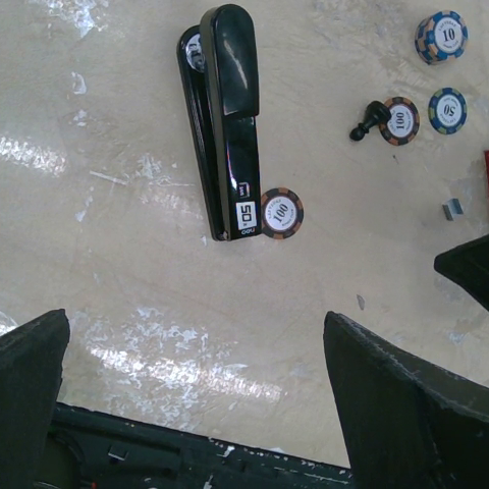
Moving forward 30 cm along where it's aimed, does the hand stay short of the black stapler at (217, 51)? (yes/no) No.
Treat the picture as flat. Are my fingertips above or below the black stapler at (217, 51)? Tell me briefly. The fingertips appear below the black stapler at (217, 51) in the picture.
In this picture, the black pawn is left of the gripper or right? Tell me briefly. It's right for the black pawn.
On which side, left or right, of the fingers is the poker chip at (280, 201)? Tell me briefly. Right for the poker chip at (280, 201).
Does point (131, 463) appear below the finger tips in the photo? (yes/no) Yes.
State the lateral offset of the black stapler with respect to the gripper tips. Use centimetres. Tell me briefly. Something like 0.7 cm to the right.
